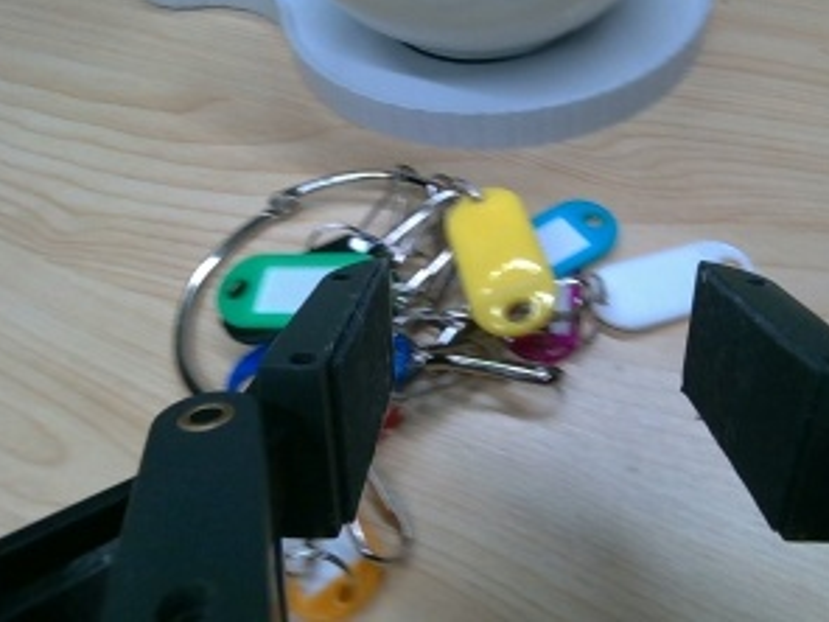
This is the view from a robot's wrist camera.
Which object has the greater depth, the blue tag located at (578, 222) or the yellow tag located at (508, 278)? blue tag
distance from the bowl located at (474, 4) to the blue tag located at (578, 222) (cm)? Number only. 6.7
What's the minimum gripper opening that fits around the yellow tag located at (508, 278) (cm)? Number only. 2.0
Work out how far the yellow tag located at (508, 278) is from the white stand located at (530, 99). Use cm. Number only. 7.8
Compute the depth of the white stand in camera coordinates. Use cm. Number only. 19.8
